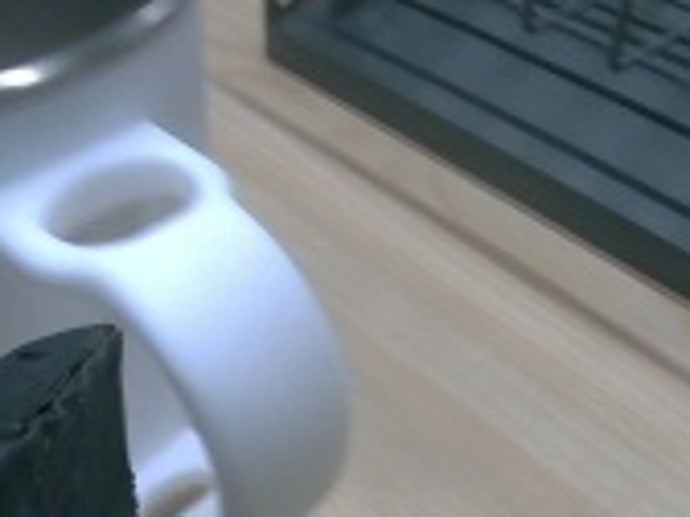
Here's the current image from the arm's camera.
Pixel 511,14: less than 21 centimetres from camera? no
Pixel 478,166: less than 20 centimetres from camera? no
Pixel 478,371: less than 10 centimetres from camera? no
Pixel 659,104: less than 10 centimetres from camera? no
